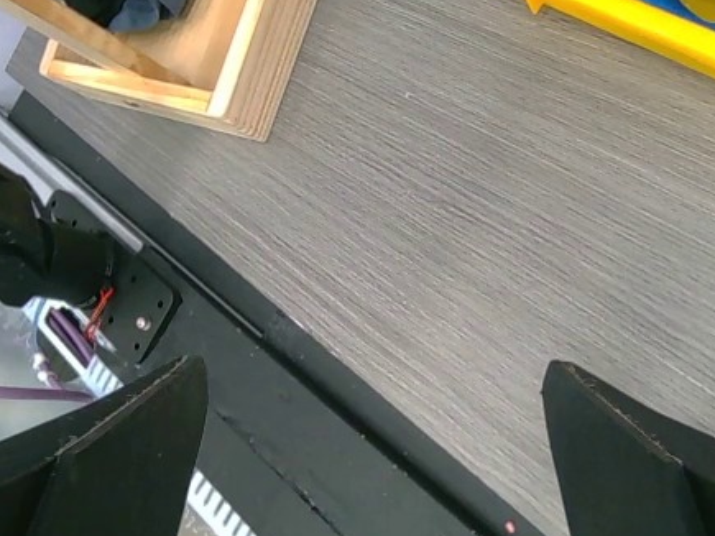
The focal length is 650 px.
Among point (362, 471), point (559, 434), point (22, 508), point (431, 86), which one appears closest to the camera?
point (22, 508)

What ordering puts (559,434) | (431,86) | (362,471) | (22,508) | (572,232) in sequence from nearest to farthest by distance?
(22,508)
(559,434)
(572,232)
(362,471)
(431,86)

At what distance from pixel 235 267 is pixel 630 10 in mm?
316

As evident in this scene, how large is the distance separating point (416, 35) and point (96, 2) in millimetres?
290

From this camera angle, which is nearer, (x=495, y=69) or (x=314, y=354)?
(x=495, y=69)

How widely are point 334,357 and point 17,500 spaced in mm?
373

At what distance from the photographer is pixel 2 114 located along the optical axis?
71.4 centimetres

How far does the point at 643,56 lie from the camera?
0.369m

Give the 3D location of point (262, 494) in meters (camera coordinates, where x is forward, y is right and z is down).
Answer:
(0.441, -0.066, 0.156)

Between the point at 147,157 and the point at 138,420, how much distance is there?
1.638 ft

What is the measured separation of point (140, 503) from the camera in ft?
0.362

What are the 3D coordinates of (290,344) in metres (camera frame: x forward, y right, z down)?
(0.468, -0.048, 0.056)

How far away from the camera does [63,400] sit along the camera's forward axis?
551 mm

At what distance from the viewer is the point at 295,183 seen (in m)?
0.481

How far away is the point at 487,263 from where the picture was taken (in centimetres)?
39.3

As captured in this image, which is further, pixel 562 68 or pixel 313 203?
pixel 313 203

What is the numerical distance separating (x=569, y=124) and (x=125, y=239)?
37.6 cm

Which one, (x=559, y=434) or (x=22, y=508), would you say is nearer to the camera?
(x=22, y=508)

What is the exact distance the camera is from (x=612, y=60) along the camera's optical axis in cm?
37.8

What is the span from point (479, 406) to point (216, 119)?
27.4 cm

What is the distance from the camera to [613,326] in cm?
34.9

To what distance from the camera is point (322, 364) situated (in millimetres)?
450

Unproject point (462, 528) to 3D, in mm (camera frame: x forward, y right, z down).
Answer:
(369, 62, 153)
